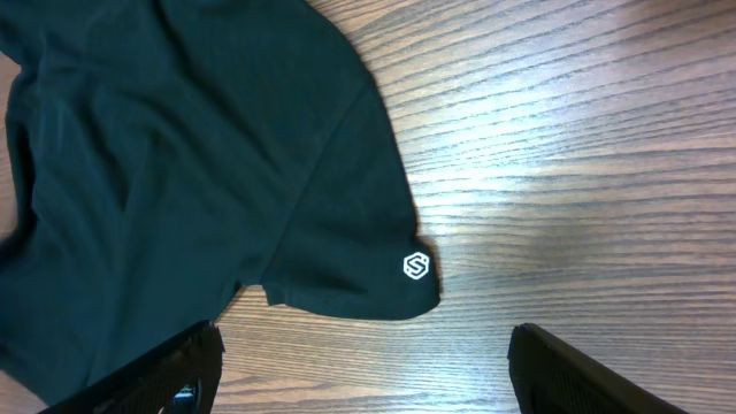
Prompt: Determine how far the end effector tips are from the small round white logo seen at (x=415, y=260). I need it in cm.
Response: About 18.3 centimeters.

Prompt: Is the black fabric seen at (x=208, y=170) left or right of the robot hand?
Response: Left.

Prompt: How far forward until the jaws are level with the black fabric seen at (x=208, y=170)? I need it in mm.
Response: About 249 millimeters.

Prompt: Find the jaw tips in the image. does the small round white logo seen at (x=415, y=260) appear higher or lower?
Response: Higher.

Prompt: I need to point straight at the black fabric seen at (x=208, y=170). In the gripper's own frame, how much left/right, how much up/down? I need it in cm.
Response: Left: 14.4 centimeters / down: 4.1 centimeters.

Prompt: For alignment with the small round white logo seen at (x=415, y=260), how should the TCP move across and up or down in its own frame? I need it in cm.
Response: Right: 3.7 centimeters / down: 7.9 centimeters.

